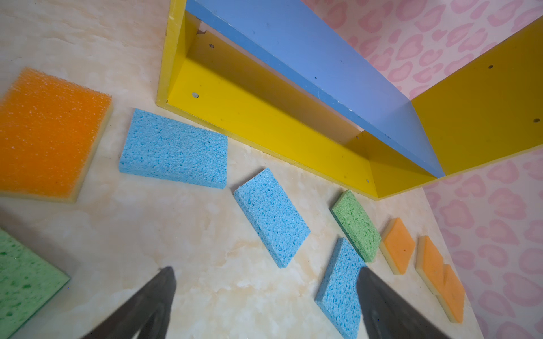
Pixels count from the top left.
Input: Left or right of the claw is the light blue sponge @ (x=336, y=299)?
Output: For the light blue sponge @ (x=336, y=299), it's right.
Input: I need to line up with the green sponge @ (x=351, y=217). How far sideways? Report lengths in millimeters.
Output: Estimate: 172 millimeters right.
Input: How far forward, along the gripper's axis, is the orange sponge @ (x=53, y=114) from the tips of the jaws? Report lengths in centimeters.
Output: Close to 12.6 centimeters.
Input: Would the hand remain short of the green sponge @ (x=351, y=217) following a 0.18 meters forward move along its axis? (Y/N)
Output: Y
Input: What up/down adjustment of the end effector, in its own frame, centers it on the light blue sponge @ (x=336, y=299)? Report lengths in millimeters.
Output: You'd move 197 millimeters down.
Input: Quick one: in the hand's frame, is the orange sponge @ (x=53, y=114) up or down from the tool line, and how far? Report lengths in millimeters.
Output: Move 50 millimeters up.
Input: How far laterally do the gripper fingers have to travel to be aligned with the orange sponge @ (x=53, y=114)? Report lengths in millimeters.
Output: About 200 millimeters left.
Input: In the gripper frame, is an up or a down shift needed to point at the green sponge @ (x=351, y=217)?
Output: Go down.
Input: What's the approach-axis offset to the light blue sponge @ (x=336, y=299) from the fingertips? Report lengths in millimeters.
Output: Approximately 106 millimeters.
